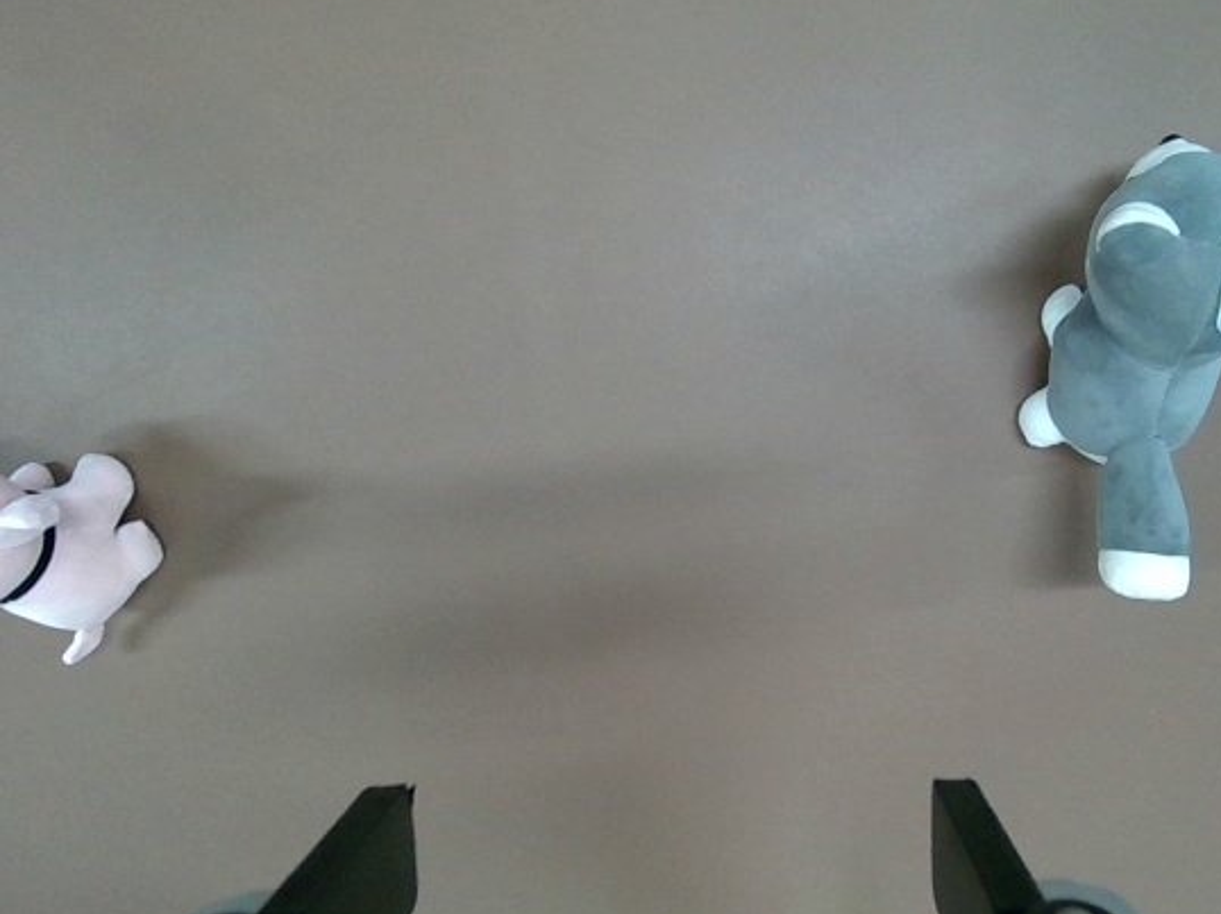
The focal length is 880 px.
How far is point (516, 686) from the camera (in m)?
0.663
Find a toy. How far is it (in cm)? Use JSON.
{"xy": [73, 568], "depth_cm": 58.3}
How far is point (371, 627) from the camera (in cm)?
65.6
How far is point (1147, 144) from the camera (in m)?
0.591
